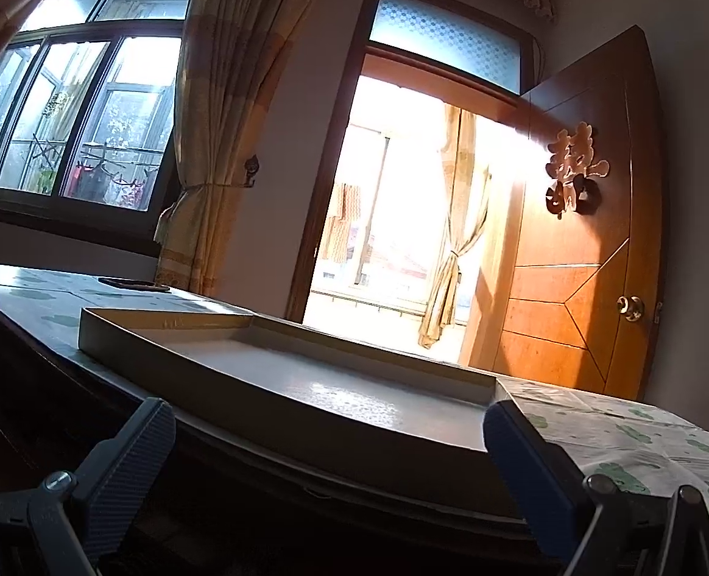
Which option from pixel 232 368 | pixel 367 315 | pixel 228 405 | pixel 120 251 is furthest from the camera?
pixel 367 315

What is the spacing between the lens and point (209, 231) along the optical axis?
1.197 meters

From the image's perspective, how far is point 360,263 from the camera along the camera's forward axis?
10.037ft

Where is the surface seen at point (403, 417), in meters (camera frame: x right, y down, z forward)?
(0.037, 0.094, 0.259)

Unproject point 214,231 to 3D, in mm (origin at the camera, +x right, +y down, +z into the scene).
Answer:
(-477, -197, 1209)

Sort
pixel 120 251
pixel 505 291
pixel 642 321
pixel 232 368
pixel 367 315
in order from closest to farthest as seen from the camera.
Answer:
1. pixel 232 368
2. pixel 642 321
3. pixel 120 251
4. pixel 505 291
5. pixel 367 315

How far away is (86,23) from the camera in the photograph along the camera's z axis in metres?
1.183

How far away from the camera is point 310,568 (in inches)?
4.62

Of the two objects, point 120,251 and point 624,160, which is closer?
point 624,160

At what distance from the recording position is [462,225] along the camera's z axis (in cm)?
315.0

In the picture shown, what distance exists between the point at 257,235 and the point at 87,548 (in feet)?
4.303

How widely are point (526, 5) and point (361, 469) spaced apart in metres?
2.238

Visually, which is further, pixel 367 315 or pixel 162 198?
pixel 367 315

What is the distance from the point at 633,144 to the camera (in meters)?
0.814

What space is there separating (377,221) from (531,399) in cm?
276.5

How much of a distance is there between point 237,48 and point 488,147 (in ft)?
8.662

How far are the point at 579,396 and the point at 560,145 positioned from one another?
39.62 inches

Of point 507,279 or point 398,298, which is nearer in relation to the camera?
point 507,279

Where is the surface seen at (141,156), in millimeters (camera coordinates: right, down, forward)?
(-880, -556, 1306)

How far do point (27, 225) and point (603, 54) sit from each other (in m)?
2.307

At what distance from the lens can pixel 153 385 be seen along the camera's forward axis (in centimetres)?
17.8

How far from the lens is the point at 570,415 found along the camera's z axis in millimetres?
359

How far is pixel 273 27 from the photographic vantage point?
1.207 meters
